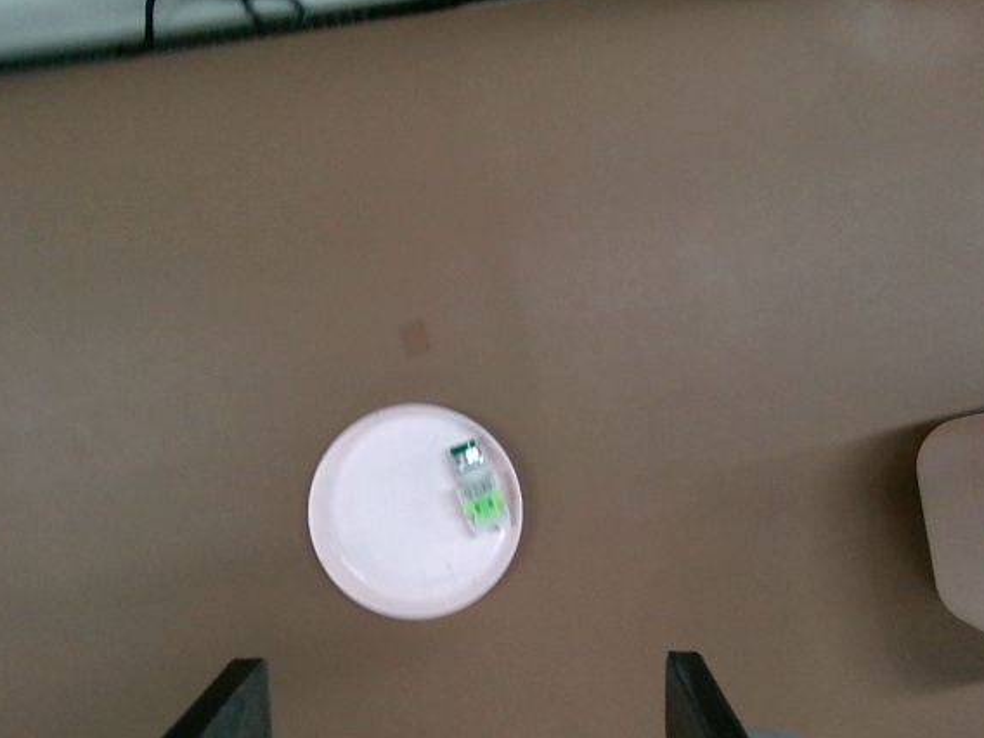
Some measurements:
How far is the plate seen at (395, 544) from my fingertips? In cm, please. Answer in JSON. Answer: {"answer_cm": 44.7}
